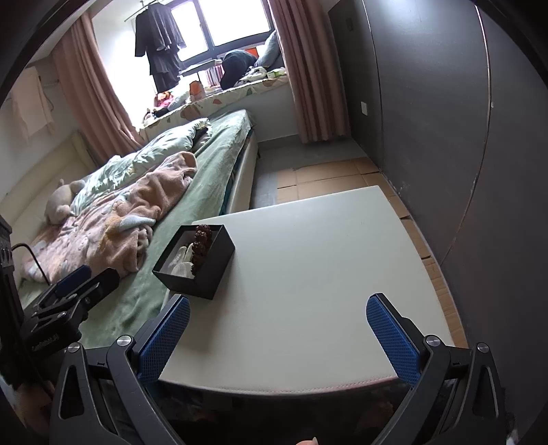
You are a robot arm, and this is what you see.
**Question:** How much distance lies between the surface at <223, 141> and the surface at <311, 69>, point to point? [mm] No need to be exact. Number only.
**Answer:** 932

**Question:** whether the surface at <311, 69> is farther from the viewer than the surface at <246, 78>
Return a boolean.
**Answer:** False

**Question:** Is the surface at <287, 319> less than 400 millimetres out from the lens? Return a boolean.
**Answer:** True

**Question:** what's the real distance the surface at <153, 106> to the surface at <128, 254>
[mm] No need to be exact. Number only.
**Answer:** 2434

